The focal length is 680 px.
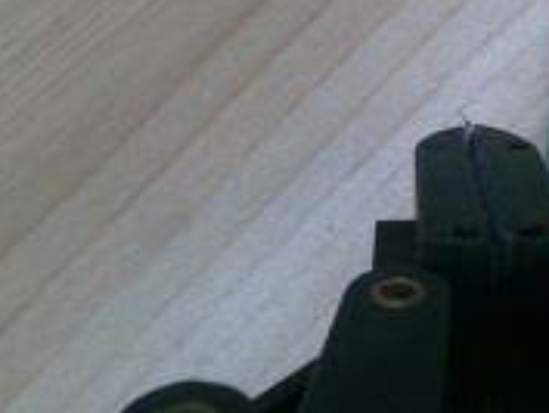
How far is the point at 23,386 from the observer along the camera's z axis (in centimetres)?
14.0

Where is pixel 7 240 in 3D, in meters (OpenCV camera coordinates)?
(-0.051, 0.006, 0.145)

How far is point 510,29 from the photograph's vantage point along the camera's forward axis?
0.126 metres

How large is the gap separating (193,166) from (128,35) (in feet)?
0.105

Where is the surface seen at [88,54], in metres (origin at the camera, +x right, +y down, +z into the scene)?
(-0.038, -0.032, 0.147)

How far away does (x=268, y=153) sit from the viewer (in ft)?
0.441

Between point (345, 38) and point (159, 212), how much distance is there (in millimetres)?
50

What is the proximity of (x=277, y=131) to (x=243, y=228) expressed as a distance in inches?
0.78

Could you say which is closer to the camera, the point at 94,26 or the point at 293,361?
the point at 293,361

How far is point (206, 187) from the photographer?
0.137 metres

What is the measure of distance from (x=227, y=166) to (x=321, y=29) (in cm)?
3.3

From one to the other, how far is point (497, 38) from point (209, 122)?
60 millimetres

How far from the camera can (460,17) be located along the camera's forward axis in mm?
129

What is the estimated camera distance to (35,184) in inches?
5.72

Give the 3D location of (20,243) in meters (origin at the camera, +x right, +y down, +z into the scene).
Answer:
(-0.049, 0.007, 0.144)

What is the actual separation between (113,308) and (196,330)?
1.7cm

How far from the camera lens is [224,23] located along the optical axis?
0.141 m

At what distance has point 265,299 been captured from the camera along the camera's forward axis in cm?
13.1

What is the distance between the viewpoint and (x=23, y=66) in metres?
0.150
